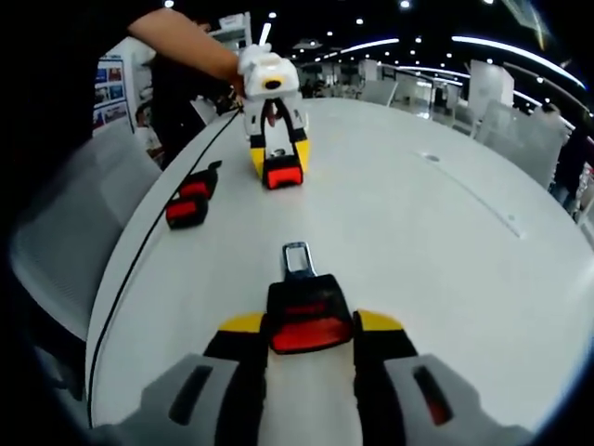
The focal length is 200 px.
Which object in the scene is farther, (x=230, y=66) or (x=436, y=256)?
(x=230, y=66)

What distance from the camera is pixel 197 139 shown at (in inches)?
23.85

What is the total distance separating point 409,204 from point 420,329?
15.8cm

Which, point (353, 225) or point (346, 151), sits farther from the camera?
point (346, 151)

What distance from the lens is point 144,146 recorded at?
1.116 metres

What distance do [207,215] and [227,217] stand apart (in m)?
0.034

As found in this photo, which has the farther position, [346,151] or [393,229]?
[346,151]

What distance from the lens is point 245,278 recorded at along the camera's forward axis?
0.513ft

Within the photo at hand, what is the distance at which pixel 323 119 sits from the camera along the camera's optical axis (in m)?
0.635

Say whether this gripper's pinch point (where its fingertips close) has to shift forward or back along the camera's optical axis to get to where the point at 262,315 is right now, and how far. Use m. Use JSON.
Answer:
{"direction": "back", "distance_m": 0.026}

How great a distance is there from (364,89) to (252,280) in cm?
196.7

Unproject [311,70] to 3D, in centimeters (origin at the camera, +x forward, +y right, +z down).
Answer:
(479.1, 24.0, -503.3)

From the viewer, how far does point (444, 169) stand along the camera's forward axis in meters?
0.303

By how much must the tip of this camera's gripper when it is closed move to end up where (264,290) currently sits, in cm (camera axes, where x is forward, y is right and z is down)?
(2.1, -3.5, -1.2)

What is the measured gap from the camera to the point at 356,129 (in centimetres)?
50.7

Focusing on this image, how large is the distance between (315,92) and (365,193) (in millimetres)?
6483

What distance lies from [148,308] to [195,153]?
461 mm

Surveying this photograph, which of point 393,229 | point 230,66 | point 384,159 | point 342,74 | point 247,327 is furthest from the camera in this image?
point 342,74

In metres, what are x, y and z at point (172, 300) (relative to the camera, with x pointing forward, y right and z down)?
(0.137, -0.117, 0.065)

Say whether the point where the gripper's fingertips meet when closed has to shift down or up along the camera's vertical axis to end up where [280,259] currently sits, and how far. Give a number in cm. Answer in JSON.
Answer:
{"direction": "up", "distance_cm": 3.4}

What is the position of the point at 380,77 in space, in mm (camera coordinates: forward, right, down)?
(4439, 2406, -4675)

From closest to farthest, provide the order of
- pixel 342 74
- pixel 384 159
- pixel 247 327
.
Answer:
pixel 247 327 < pixel 384 159 < pixel 342 74

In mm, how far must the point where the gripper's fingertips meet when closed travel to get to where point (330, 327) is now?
30

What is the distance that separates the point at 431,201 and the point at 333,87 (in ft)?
20.911

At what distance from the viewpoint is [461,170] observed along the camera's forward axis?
1.003 feet

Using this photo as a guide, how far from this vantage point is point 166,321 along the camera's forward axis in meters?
0.121

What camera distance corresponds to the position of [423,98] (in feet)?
13.189
